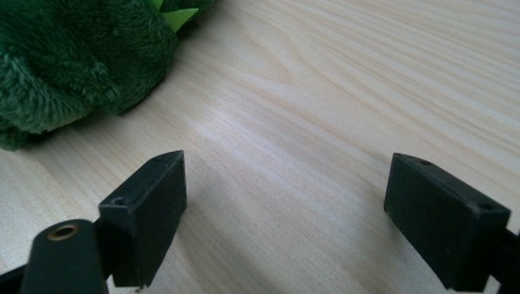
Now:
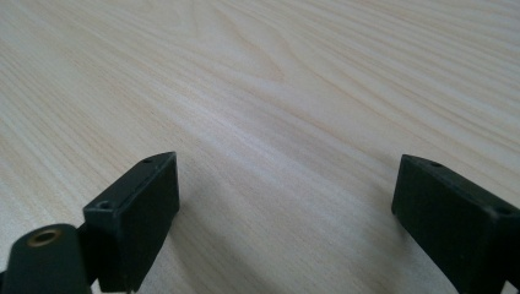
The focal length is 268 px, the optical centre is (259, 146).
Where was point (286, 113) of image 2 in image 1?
[293, 115]
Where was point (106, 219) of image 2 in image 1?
[121, 215]
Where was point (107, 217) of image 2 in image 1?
[122, 213]
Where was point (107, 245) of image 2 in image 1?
[119, 238]
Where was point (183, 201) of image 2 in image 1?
[191, 199]
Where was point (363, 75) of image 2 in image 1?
[371, 78]
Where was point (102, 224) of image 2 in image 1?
[117, 220]
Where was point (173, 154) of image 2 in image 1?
[181, 153]
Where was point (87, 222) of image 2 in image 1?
[103, 217]
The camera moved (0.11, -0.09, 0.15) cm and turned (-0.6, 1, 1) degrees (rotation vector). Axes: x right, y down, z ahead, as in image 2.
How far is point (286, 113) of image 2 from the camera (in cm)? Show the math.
Same point in image 1: (293, 115)
Lens distortion: small
With the camera's turn undone = (293, 115) rotated by (0.6, -1, -1) degrees = (288, 112)
Parallax in x = 288 − 286 = 2 px, too small to triangulate
Depth ≈ 12.3 cm
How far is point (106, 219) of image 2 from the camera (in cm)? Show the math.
Same point in image 1: (121, 215)
Lens distortion: small
With the camera's turn undone = (121, 215) rotated by (0.6, -1, -1) degrees = (117, 215)
Parallax in x = 117 − 106 = 11 px
Pixels from centre = 117 − 259 = -142 px
Depth = (focal length × move right − pixels from centre × move ahead) / parallax = (268 × 0.11 − (-142) × 0.15) / 11 = (29.48 − (-21.3)) / 11 = 50.78 / 11 = 4.6 cm
